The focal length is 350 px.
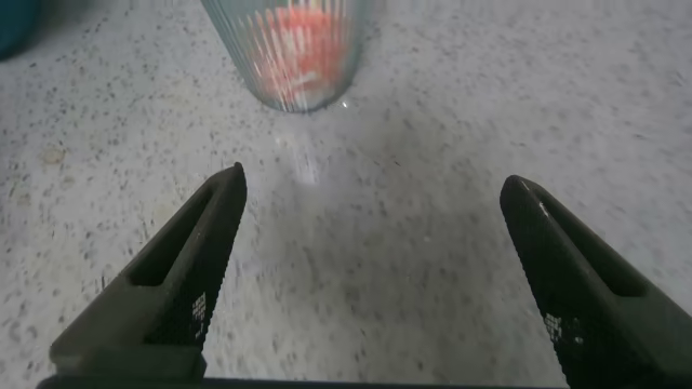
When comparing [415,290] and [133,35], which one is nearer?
[415,290]

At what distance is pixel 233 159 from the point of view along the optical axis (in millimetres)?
201

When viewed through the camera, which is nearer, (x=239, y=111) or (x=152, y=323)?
(x=152, y=323)

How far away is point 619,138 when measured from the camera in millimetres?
210

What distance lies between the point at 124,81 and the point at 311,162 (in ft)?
0.421

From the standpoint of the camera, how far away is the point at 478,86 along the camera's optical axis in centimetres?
21.9

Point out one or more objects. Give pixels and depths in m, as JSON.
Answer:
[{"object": "solid", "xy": [297, 59], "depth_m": 0.167}]

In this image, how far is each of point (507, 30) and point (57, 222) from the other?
295 millimetres

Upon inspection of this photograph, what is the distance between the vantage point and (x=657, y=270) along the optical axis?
0.613ft

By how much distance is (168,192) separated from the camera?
194mm

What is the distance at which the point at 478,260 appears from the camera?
0.186 meters

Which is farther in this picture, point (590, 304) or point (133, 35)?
point (133, 35)

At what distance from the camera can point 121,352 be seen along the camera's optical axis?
0.203 ft

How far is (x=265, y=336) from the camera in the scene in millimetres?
173

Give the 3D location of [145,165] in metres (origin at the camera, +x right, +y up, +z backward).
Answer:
(-0.113, 0.018, -0.199)

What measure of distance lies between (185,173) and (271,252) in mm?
68

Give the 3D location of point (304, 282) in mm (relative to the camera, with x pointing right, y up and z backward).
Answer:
(-20, -44, -181)

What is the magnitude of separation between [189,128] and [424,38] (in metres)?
0.159
